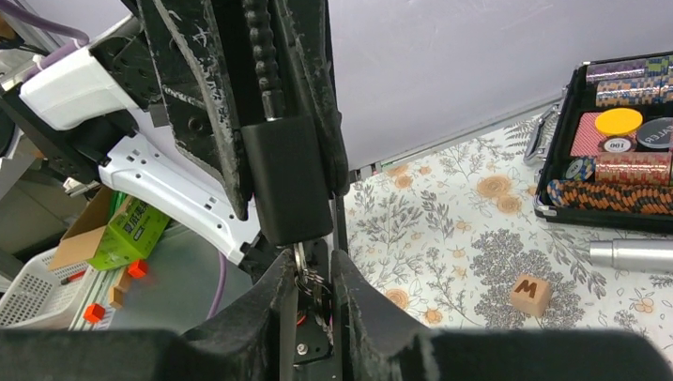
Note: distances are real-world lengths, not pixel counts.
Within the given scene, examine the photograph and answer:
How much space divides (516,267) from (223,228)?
0.35 metres

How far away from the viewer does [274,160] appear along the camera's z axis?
0.10 m

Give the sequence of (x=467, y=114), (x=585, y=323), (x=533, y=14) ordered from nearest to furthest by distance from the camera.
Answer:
(x=585, y=323)
(x=533, y=14)
(x=467, y=114)

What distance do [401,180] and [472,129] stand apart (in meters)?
0.16

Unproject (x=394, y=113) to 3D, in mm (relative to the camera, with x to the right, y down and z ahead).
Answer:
(104, -140, 748)

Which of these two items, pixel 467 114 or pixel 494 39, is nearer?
pixel 494 39

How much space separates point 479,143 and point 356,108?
219 millimetres

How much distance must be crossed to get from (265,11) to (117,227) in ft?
2.54

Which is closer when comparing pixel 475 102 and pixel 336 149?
pixel 336 149

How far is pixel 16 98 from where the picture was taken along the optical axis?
1.316 feet

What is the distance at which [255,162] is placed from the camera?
0.10 meters

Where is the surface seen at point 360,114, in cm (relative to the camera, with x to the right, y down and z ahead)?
(4.3, -13.8, 74.5)

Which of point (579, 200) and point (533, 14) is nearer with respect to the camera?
point (579, 200)

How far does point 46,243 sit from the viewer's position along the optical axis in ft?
8.79

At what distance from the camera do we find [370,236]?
2.020ft

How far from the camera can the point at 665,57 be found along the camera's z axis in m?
0.57

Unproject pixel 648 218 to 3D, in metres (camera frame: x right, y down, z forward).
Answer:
(0.319, 0.029, 0.428)

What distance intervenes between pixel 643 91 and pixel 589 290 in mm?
289

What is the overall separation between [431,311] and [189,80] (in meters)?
0.42

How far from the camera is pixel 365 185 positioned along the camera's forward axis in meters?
0.70

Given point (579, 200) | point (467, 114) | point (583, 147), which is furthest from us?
point (467, 114)

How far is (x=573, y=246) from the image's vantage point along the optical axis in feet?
1.56

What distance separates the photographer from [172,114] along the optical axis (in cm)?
15.7
